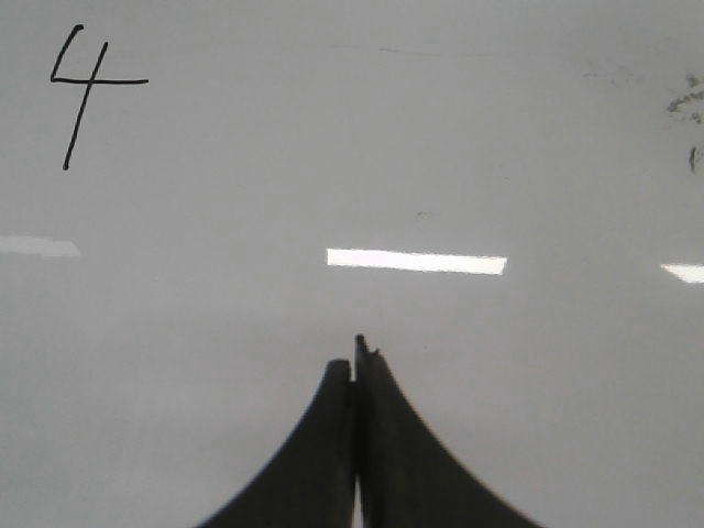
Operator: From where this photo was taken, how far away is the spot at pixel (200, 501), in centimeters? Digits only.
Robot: 31
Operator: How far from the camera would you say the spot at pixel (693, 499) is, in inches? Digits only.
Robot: 12
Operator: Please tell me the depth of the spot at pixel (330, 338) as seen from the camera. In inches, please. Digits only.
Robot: 12
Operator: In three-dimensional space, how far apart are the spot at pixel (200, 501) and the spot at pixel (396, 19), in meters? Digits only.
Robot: 0.31
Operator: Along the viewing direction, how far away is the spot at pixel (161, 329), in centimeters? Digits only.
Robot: 32
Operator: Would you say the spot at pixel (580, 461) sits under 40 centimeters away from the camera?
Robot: yes
